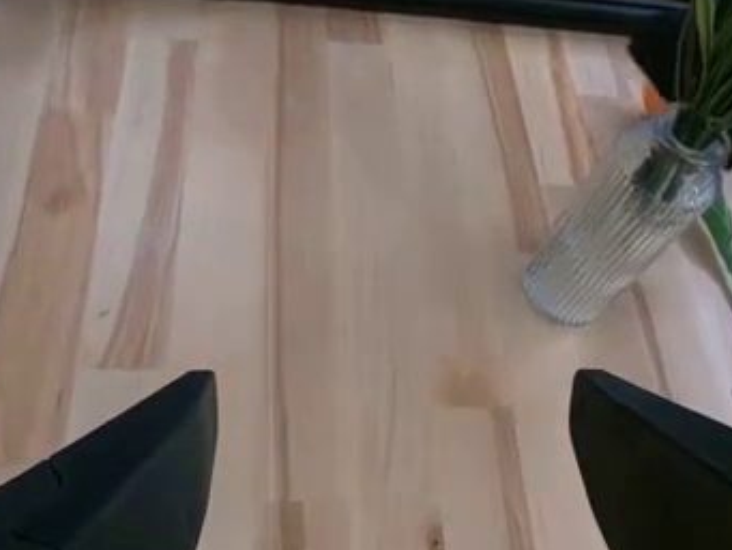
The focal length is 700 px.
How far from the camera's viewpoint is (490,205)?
1.417 feet

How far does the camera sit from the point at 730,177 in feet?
1.575

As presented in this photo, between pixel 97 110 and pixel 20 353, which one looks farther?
pixel 97 110

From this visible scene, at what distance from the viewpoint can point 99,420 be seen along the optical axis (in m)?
0.323

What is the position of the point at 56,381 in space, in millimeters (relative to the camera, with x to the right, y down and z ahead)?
(-148, 51, 329)

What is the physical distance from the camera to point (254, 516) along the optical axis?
31.2 cm

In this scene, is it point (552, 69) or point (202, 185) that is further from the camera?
point (552, 69)

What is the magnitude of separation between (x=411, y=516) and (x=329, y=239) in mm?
158

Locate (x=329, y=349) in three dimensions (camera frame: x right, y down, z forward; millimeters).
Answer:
(-19, 38, 362)

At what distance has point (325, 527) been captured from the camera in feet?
1.036

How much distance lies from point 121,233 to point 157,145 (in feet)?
0.216

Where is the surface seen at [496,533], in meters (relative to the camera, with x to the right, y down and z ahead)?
(0.062, 0.122, 0.327)

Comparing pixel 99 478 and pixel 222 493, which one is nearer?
pixel 99 478

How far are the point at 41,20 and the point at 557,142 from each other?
34.8 centimetres

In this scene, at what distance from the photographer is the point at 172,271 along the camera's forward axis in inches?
14.57

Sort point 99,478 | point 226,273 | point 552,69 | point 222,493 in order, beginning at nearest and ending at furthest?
point 99,478
point 222,493
point 226,273
point 552,69

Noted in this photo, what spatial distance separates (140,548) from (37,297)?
0.311 m

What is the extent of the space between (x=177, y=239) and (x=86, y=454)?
31.8 cm

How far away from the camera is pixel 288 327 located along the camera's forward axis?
0.364 m

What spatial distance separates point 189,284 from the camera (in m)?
0.368

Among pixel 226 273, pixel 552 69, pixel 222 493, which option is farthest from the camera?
pixel 552 69

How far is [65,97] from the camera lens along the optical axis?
419 millimetres

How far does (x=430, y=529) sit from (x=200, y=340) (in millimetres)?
145
